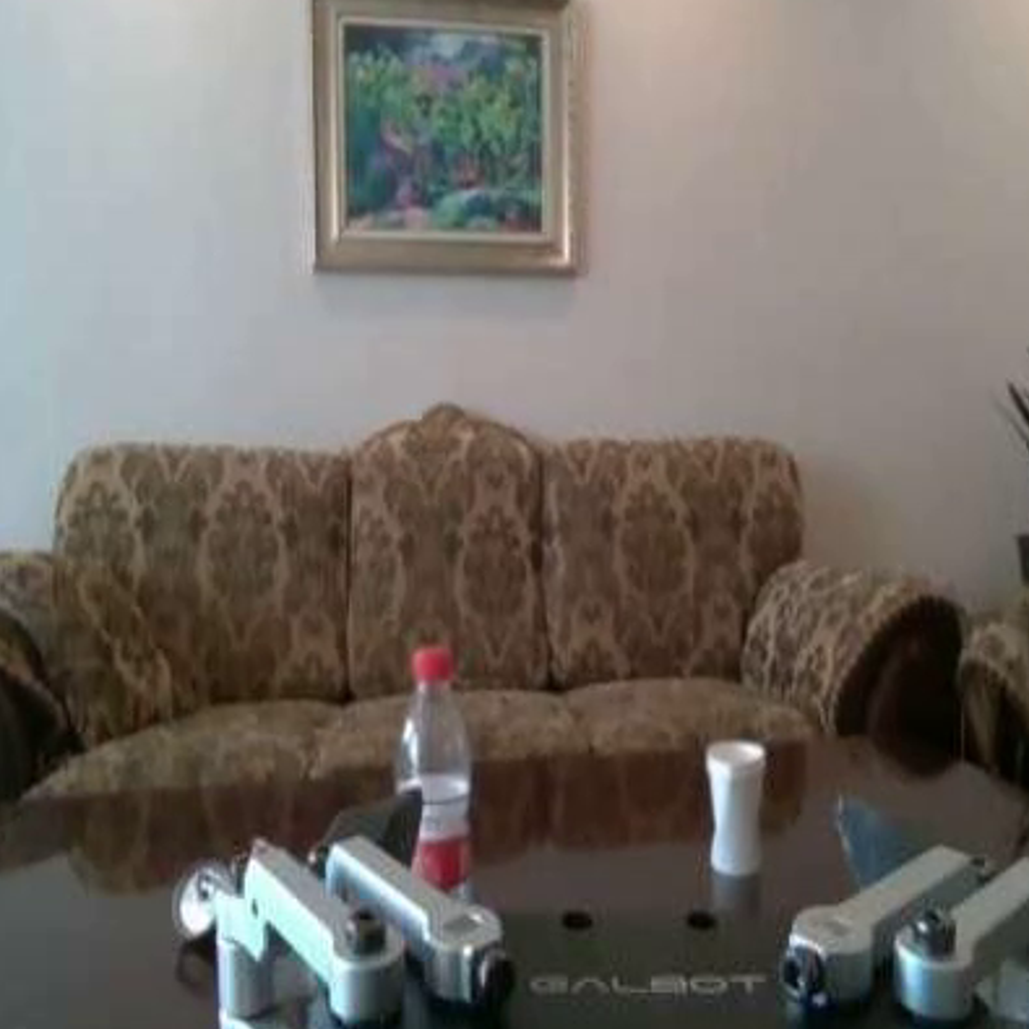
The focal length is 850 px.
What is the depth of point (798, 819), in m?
1.07
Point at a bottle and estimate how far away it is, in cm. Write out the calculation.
Location: (431, 759)
Endpoints: (397, 768), (470, 768)
Size in pixels = 470 − 397 = 73 px
Real size ≈ 6.2 cm
Distance from the camera = focal length × real size / size in pixels = 850 × 6.2 / 73 = 72.2 cm
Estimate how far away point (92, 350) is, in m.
2.46
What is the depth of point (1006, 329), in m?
2.88
